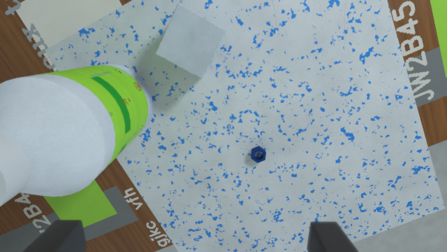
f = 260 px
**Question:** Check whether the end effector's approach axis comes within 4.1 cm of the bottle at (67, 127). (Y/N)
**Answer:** N

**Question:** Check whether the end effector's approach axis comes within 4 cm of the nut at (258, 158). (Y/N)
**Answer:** N

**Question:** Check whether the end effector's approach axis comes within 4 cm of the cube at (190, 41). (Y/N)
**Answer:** N

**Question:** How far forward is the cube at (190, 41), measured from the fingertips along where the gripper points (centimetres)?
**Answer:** 12 cm

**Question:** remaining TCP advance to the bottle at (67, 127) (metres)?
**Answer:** 0.05 m

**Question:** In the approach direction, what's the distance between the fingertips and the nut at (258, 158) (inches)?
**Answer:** 6 in

